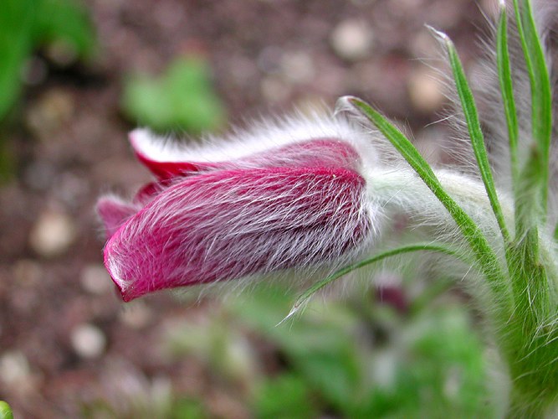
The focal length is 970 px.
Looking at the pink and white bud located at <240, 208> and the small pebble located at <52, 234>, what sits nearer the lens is the pink and white bud.
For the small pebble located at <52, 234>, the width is 1 centimetre.
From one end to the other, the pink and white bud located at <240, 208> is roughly 3 centimetres.
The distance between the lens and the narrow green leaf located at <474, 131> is 11 centimetres.
